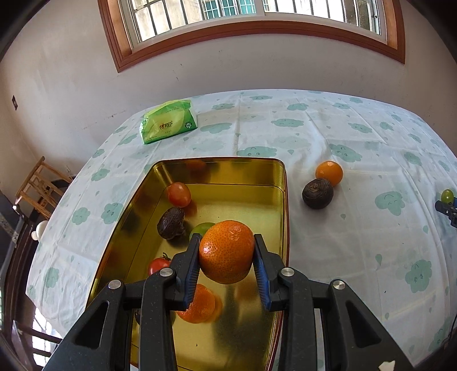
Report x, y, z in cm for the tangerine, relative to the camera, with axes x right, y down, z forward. 0.0, 3.1, 9.3
